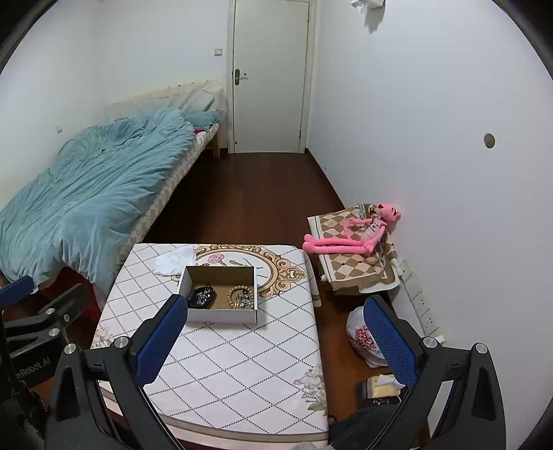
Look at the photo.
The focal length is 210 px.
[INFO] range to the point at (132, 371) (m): 0.05
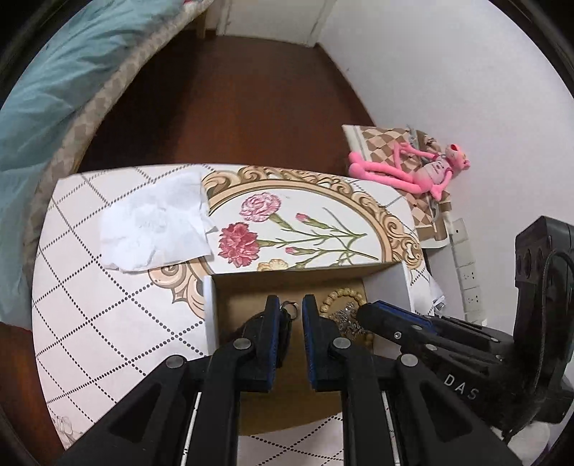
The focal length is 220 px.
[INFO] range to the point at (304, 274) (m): 0.18
